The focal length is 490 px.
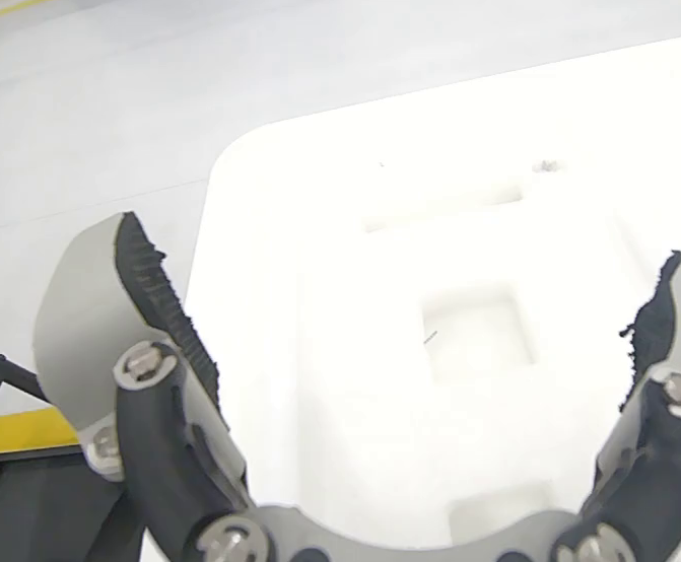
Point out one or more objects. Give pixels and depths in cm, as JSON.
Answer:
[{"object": "white foam tray", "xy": [472, 328], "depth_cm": 22.2}]

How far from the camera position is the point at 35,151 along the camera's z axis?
5.454 feet

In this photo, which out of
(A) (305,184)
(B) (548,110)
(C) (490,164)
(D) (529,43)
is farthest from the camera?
(D) (529,43)

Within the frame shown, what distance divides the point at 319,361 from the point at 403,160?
0.438 feet

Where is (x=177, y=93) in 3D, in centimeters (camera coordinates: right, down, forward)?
(-54.2, -62.0, 163.6)

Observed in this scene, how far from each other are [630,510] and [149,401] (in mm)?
76

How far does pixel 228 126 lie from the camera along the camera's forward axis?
57.83 inches

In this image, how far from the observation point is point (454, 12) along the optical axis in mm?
1478

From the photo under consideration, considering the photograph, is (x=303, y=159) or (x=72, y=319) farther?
(x=303, y=159)

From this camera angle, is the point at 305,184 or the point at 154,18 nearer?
the point at 305,184

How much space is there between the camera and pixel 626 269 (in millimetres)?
211

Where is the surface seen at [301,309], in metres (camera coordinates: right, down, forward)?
(-0.019, 0.014, 0.249)

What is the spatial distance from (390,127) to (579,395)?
212mm

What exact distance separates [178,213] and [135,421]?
1309 mm

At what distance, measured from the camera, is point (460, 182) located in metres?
0.27

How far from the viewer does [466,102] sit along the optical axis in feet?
1.16

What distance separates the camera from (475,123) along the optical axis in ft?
0.96

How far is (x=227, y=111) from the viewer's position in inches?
59.37
